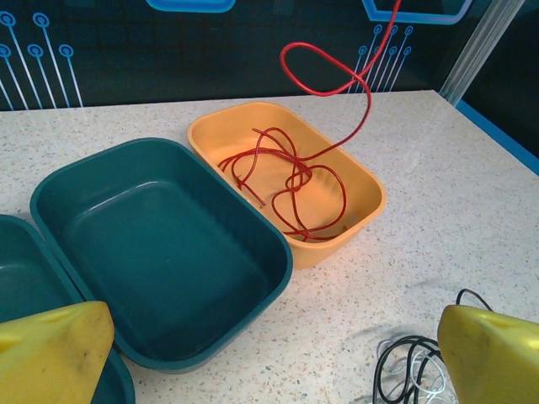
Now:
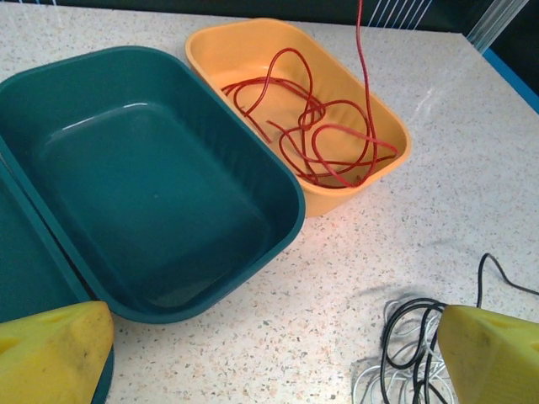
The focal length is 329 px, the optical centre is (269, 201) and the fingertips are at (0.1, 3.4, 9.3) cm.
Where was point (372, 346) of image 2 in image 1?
[368, 385]
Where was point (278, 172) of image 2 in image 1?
[268, 232]
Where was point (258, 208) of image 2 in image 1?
[256, 264]
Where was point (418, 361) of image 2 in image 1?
[408, 395]
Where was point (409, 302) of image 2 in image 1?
[399, 340]
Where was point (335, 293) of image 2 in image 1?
[330, 336]
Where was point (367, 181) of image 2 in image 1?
[349, 231]
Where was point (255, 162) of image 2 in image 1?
[249, 225]
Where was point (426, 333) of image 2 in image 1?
[412, 369]
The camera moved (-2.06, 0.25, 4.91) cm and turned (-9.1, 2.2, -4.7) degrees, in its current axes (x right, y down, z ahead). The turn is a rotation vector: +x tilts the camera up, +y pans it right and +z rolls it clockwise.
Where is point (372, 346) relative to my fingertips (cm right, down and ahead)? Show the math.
Same point in image 1: (368, 385)
Lens distortion: small
Without the rotation = (368, 385) rotated by (9.1, -2.2, 4.7) degrees = (336, 326)
Disparity in x = 336 - 372 = -36 px
Pixels from centre = 336 - 269 = 67 px
Depth = (focal length · move right - pixels from centre · move ahead) / disparity = (329 · (-2.06) - 67 · 4.91) / (-36) = (-677.74 - 328.97) / (-36) = -1006.71 / (-36) = 28.0 cm
Right of the camera ≈ 8.9 cm
Down from the camera ≈ 12.5 cm
From the fingertips = (right, down, depth) - fingertips = (8.9, 12.5, 28.0) - (0.1, 3.4, 9.3) = (8.8, 9.1, 18.7) cm
Between the fingers? no
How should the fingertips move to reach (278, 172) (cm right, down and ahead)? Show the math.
Same point in image 1: (268, 232)
Lens distortion: small
Without the rotation = (268, 232) rotated by (9.1, -2.2, 4.7) degrees = (255, 179)
Disparity in x = 255 - 278 = -23 px
Pixels from centre = 255 - 269 = -14 px
Depth = (focal length · move right - pixels from centre · move ahead) / disparity = (329 · (-2.06) - (-14) · 4.91) / (-23) = (-677.74 - (-68.74)) / (-23) = -609 / (-23) = 26.5 cm
Right of the camera = (x - centre x) · depth / focal length = (278 - 269) · 26.5 / 329 = 0.7 cm
Down from the camera = (y - centre y) · depth / focal length = (172 - 201) · 26.5 / 329 = -2.3 cm
From the fingertips = (right, down, depth) - fingertips = (0.7, -2.3, 26.5) - (0.1, 3.4, 9.3) = (0.6, -5.7, 17.2) cm
Between the fingers? no
